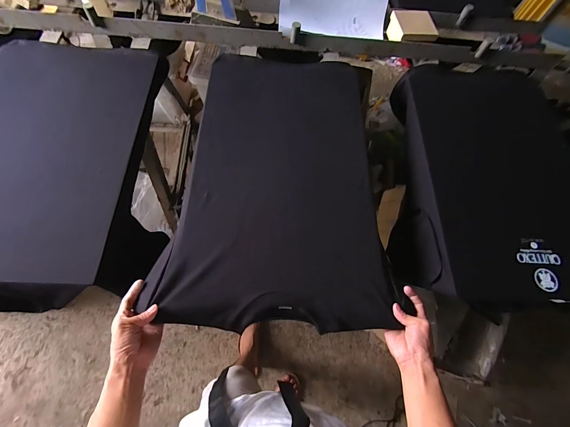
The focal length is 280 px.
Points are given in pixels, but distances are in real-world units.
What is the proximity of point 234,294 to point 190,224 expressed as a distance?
0.550 ft

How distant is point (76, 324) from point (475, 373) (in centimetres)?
168.9

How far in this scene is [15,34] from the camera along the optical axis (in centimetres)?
90.5

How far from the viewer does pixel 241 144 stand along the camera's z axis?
0.665 meters

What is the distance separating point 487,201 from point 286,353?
43.44 inches

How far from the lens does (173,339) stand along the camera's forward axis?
127.4 cm

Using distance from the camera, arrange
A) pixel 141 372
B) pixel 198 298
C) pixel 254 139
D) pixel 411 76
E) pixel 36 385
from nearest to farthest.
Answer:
pixel 141 372 → pixel 198 298 → pixel 254 139 → pixel 411 76 → pixel 36 385

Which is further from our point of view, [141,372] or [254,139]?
[254,139]

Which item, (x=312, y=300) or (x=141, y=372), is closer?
(x=141, y=372)

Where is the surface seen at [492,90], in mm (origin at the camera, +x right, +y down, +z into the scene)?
(799, -474, 1074)

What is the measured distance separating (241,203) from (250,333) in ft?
2.712

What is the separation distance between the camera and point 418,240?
0.647 metres

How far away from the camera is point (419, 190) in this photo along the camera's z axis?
0.690 m

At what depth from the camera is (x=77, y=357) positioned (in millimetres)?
1210

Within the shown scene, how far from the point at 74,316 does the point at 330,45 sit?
5.013 ft

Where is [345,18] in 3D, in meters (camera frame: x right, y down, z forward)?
(0.191, -0.613, 0.876)

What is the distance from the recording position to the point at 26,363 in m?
1.185

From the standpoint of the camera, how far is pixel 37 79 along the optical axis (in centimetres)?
72.6

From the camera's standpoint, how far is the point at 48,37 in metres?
0.812

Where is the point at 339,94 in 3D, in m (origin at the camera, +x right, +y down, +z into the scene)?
(0.150, -0.329, 0.767)

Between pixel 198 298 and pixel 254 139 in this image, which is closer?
pixel 198 298

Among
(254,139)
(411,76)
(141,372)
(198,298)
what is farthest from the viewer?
(411,76)

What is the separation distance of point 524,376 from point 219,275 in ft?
5.302
